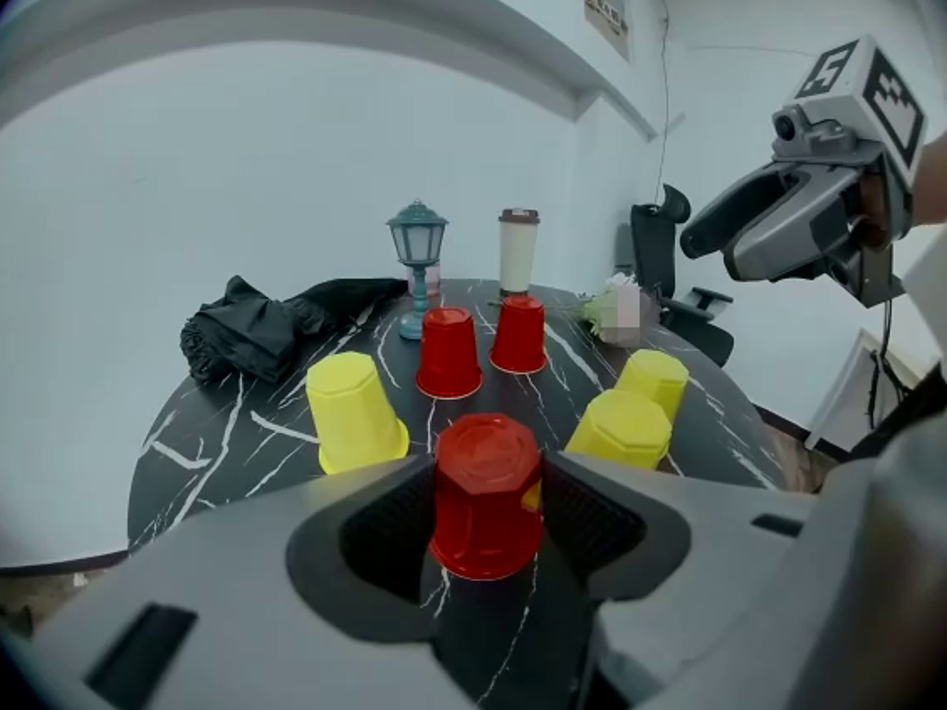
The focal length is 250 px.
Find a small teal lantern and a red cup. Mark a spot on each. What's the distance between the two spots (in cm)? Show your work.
Small teal lantern: pixel (415, 229), depth ≈ 30.1 cm
Red cup: pixel (449, 375), depth ≈ 24.5 cm
Gap across the image ≈ 18.1 cm
Depth gap = 30.1 - 24.5 = 5.6 cm
Straight-line distance = √(gap across the image² + depth gap²) = √(18.1² + 5.6²) = 18.9 cm
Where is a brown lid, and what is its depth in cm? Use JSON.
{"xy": [516, 217], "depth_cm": 48.7}
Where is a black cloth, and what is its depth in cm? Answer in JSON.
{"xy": [251, 333], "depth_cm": 23.2}
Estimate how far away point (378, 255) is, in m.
0.611
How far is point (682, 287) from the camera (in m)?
1.292
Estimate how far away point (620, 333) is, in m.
0.349
